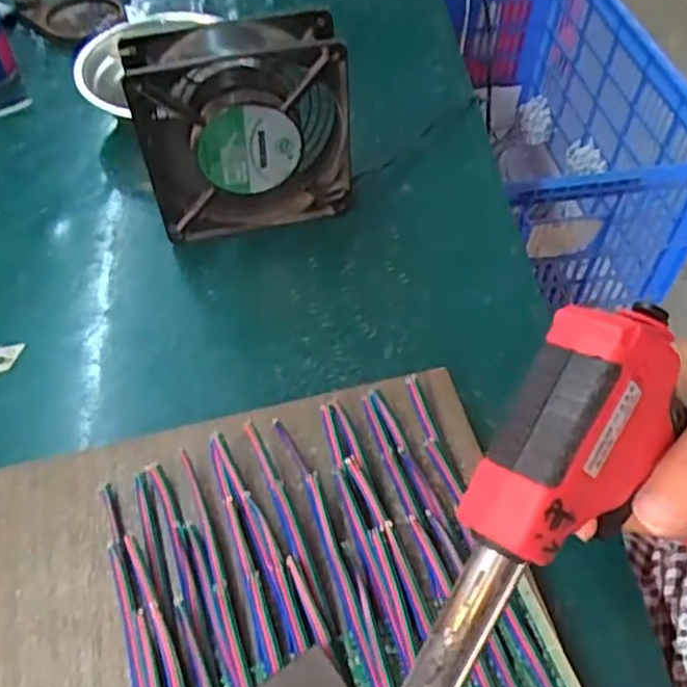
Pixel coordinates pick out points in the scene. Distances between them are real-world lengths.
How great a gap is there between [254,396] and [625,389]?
0.22 m

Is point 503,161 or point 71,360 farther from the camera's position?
point 503,161

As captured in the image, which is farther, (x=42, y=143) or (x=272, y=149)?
(x=42, y=143)

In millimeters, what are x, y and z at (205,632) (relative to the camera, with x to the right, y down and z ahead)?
(-55, 115, 289)

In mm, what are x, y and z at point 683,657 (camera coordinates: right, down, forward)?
(172, 159, 369)

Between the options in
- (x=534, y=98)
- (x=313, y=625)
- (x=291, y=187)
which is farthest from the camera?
(x=534, y=98)

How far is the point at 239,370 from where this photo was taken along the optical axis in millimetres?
408

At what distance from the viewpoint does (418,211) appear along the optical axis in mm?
481

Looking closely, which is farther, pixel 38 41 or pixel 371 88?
pixel 38 41

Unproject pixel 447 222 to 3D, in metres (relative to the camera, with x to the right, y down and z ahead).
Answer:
(0.067, -0.078, 0.475)

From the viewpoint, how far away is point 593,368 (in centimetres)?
22.5

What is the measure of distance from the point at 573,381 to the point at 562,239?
33.71 inches

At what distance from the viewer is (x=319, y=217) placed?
0.48 m

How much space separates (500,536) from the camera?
22.5cm

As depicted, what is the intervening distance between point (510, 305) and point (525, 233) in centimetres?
60.3

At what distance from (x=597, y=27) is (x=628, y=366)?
1.24 m

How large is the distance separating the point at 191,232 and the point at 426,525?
0.26m

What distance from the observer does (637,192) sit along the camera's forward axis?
1.01 meters

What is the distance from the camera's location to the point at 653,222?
1064 millimetres

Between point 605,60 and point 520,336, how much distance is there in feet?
3.37

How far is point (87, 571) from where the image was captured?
12.08 inches

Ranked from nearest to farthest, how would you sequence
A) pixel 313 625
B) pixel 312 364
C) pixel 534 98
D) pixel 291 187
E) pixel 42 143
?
1. pixel 313 625
2. pixel 312 364
3. pixel 291 187
4. pixel 42 143
5. pixel 534 98

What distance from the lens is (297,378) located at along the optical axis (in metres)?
0.41
